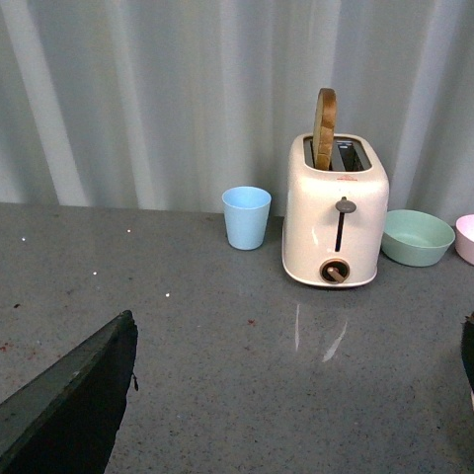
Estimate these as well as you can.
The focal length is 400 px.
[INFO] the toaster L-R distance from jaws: Right: 82 millimeters
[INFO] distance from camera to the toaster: 495 millimeters
